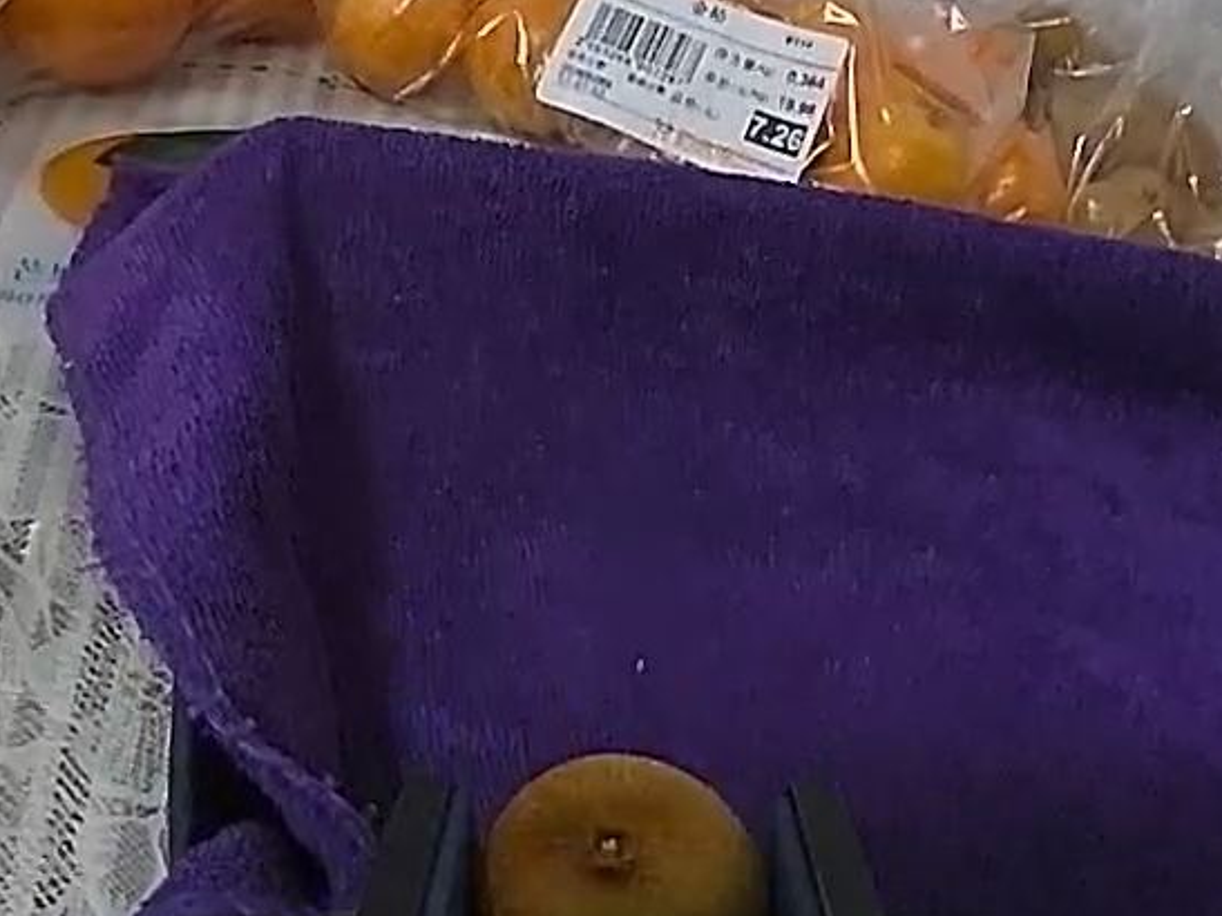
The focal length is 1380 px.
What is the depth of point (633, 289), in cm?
21.1
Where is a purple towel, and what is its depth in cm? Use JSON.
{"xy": [977, 532], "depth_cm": 21.9}
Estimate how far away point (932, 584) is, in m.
0.206
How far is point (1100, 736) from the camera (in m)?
0.191
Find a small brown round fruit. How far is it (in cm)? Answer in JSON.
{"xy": [624, 903], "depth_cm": 10.4}
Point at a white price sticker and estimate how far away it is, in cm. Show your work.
Location: (698, 63)
Opposite edges: (564, 26), (829, 127)
Apparent size = √((829 − 564)² + (127 − 26)²) = 284 px
Real size ≈ 5.9 cm
Depth = focal length × real size / apparent size = 1380 × 5.9 / 284 = 28.7 cm
